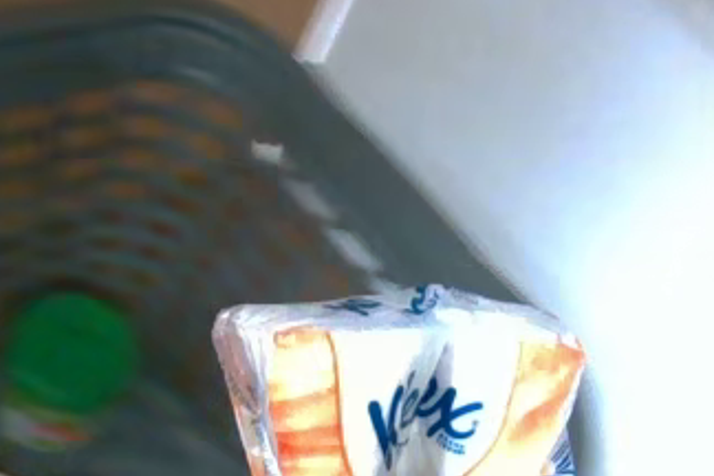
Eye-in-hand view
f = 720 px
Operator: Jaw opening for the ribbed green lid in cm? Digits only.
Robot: 6.8
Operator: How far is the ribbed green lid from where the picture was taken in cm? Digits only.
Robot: 39.7
